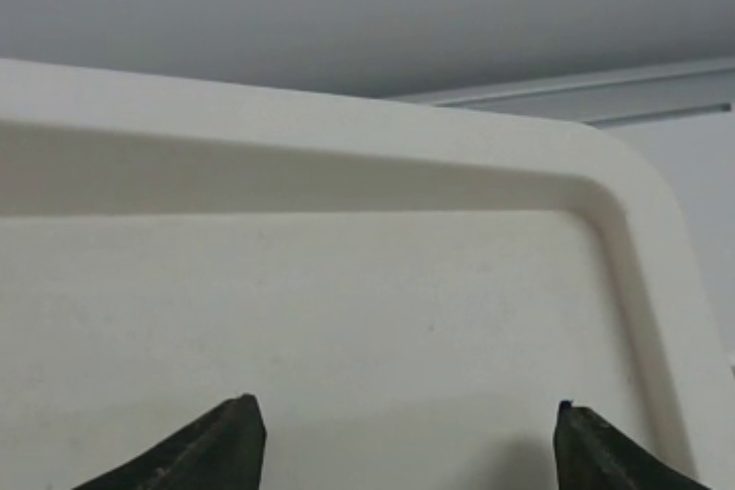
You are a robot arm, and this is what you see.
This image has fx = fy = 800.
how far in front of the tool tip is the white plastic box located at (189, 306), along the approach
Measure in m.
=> 0.029
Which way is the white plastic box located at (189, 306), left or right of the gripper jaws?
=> left
